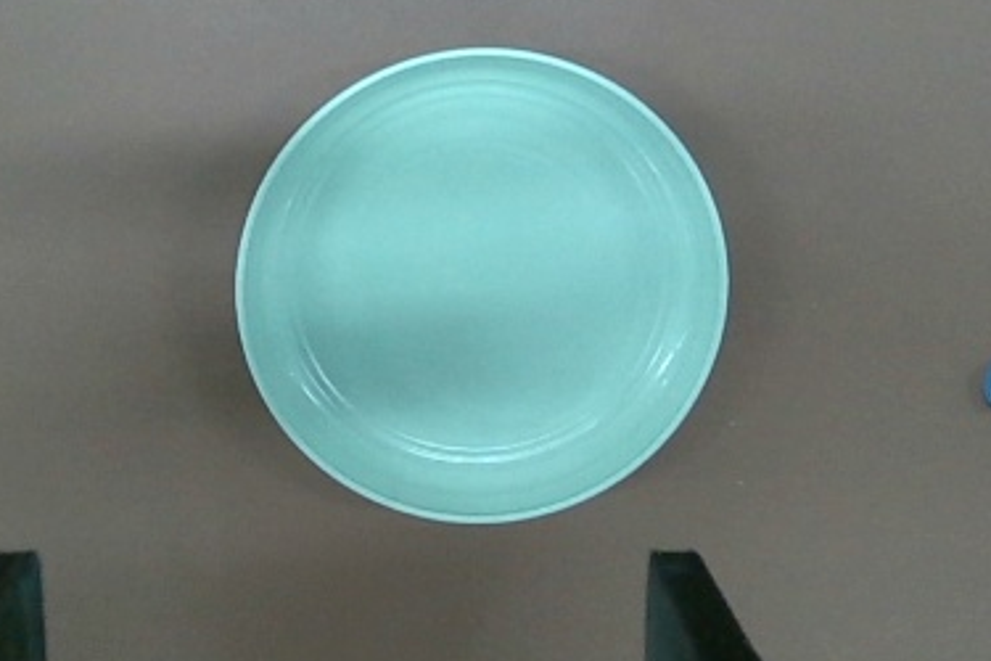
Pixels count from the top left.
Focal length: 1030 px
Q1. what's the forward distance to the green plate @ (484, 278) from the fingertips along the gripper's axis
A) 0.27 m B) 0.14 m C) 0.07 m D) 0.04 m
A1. A) 0.27 m

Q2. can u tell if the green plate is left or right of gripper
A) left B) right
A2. B) right

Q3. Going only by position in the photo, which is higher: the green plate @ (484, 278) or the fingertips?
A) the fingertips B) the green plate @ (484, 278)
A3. B) the green plate @ (484, 278)

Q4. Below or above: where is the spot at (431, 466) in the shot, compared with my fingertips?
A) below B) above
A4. B) above

